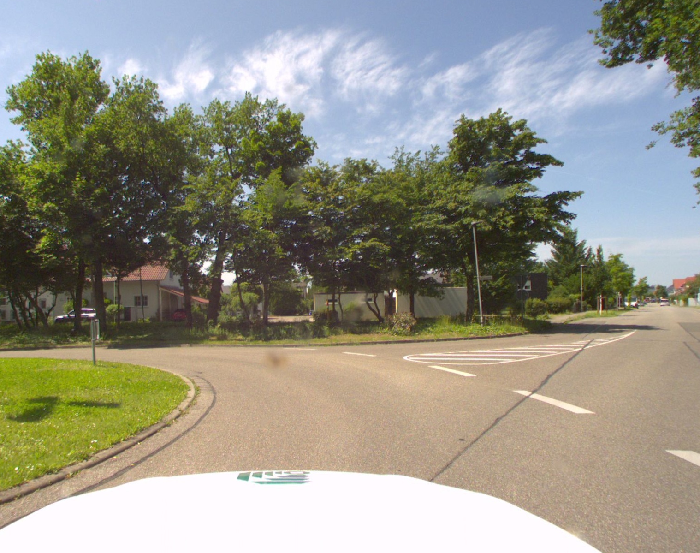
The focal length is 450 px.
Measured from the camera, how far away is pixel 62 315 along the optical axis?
39582mm

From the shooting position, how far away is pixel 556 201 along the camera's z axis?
957 inches

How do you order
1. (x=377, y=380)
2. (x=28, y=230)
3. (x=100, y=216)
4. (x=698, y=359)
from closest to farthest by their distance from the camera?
(x=377, y=380), (x=698, y=359), (x=100, y=216), (x=28, y=230)

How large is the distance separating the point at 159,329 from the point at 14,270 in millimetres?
8441

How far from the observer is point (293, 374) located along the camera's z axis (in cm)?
931

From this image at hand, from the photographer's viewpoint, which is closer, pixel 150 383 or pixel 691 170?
pixel 150 383

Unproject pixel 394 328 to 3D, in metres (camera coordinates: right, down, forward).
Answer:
(1.71, 2.23, 19.74)

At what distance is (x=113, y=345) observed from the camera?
17939mm

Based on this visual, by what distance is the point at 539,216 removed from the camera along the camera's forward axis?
21807mm

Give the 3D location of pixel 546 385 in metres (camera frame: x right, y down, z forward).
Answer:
(3.39, 1.94, 8.69)

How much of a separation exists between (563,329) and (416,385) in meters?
18.8

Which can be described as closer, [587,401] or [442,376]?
[587,401]

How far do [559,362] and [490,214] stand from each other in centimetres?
1217

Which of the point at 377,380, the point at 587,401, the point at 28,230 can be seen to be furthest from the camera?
the point at 28,230

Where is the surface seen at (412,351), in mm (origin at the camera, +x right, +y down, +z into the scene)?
(1798, 2300, 14247)

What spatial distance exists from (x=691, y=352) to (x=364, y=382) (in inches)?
409

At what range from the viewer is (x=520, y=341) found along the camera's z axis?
58.8 feet

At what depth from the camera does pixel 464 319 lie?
24.7 metres

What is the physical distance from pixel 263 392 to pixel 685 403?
6.15 metres

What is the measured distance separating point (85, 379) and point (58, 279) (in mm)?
19312

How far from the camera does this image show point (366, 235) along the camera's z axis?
24.0 meters

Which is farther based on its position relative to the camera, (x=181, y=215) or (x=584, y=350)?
(x=181, y=215)

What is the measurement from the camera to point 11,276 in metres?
21.8
